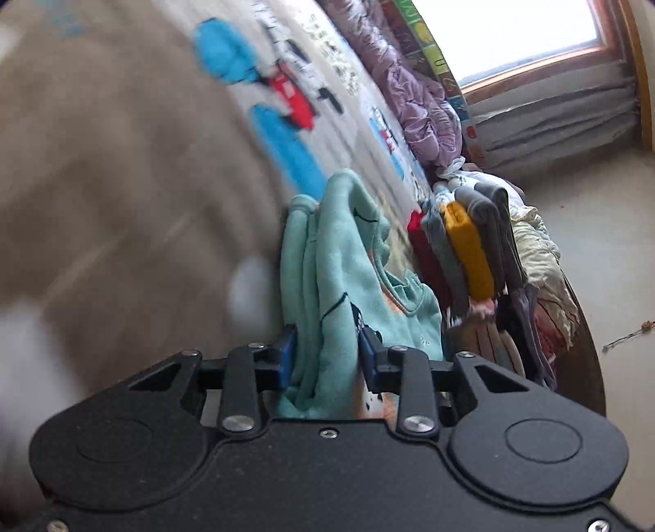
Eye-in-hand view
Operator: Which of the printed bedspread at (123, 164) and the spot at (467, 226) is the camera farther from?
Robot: the spot at (467, 226)
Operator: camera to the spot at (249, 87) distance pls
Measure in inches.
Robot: 10.6 inches
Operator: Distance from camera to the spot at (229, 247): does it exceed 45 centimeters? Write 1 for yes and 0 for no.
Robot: 0
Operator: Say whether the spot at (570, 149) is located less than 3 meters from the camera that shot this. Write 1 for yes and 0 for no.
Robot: 1
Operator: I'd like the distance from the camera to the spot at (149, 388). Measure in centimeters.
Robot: 7.1 centimeters
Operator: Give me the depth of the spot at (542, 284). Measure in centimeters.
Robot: 77.2 centimeters
